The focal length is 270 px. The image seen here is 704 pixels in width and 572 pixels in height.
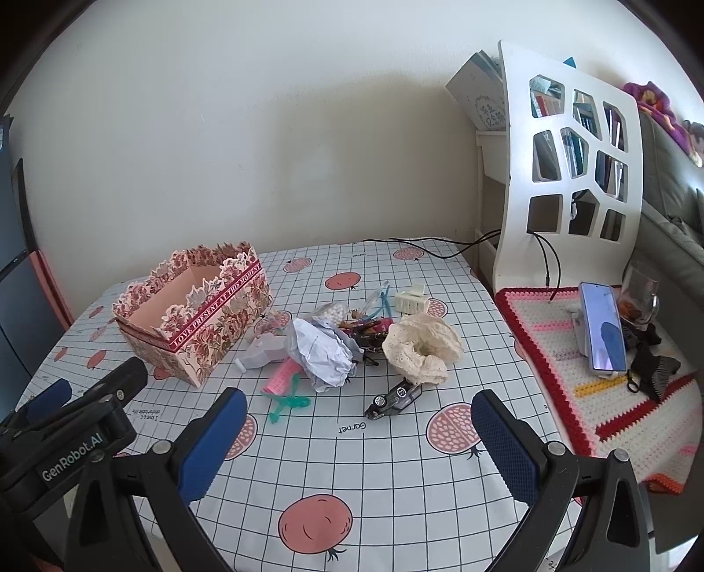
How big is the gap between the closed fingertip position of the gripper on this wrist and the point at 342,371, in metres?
0.172

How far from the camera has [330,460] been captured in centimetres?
24.9

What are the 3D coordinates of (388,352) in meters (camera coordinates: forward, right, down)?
(0.298, 0.035, 0.046)

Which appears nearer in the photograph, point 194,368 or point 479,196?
point 194,368

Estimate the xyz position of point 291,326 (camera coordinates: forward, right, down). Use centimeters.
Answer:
(29.5, -7.2, 1.8)

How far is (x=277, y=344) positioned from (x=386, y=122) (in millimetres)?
573

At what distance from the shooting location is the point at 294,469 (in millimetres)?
242

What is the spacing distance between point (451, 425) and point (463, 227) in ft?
1.940

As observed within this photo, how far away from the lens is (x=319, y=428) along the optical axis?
0.282 m

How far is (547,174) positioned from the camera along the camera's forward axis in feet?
1.167

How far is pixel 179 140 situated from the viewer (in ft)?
1.809

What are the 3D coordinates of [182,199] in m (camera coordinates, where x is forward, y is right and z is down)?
(0.662, -0.541, -0.347)

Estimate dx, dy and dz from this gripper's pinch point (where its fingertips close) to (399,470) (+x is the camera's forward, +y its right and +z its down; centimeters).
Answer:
(10.3, 4.1, 12.1)

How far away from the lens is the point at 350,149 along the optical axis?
1.947 feet

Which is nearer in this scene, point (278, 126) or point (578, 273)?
point (578, 273)

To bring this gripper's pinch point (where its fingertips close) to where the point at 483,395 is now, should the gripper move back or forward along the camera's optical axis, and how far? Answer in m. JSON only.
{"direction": "back", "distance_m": 0.036}

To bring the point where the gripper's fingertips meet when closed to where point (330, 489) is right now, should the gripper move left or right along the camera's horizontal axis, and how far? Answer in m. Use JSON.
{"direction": "left", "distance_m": 0.027}

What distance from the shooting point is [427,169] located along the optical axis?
610 mm

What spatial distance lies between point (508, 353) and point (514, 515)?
0.222 m

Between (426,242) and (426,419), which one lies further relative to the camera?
(426,242)

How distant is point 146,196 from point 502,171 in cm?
104.3

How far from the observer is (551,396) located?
0.267 m

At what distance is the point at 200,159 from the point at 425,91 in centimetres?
63.7

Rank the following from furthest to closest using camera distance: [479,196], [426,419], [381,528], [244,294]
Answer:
1. [479,196]
2. [244,294]
3. [426,419]
4. [381,528]

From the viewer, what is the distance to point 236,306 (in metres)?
0.408

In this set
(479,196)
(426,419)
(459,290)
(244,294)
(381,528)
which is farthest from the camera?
(479,196)

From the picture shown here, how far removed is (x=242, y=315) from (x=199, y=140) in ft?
1.877
